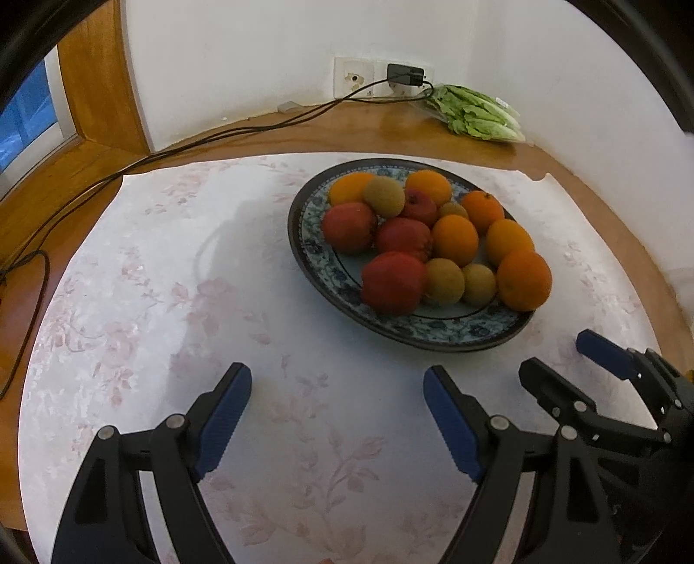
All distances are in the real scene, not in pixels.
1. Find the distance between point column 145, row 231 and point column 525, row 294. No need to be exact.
27 centimeters
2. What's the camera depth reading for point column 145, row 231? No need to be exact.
18 centimeters
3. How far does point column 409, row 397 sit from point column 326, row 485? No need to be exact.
6 centimeters
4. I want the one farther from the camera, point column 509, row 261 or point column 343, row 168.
point column 343, row 168
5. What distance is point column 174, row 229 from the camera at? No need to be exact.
18 centimeters
